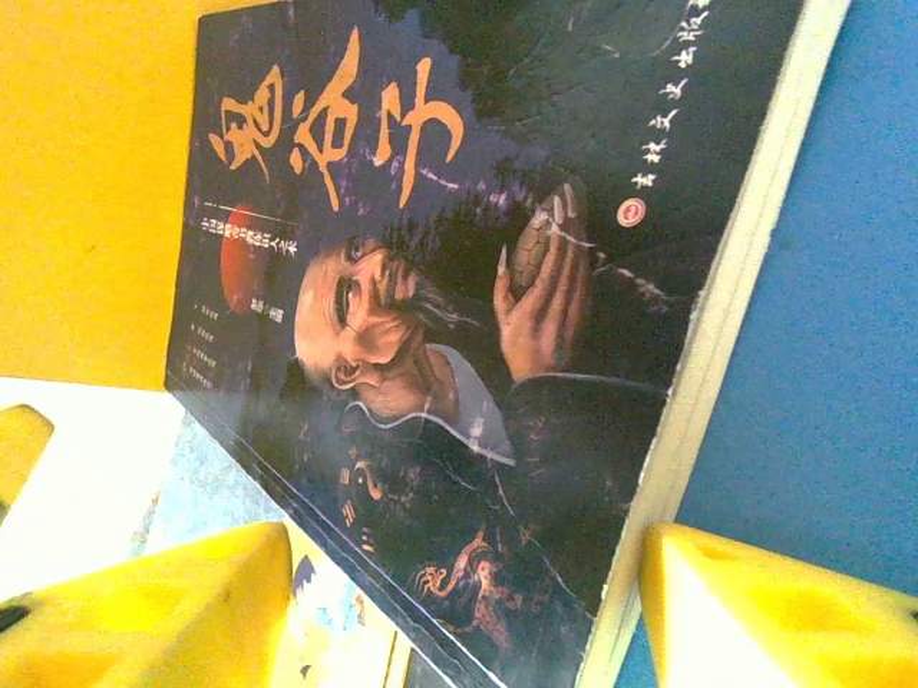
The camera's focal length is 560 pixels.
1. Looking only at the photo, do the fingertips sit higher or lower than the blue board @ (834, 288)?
The fingertips are lower in the photo.
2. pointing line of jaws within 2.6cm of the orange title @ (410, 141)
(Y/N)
N.
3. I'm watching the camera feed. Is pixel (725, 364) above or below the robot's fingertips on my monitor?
In the picture, pixel (725, 364) is above the robot's fingertips.
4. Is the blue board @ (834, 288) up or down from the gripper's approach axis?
Shift up.
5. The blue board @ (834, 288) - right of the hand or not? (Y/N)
Y.
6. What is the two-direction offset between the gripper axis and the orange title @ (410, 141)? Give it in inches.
It's 0.5in left and 2.2in up.
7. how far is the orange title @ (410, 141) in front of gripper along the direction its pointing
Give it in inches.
3.1in from the fingertips.
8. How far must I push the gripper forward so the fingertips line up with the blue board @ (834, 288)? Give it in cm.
1.4cm along the approach axis.
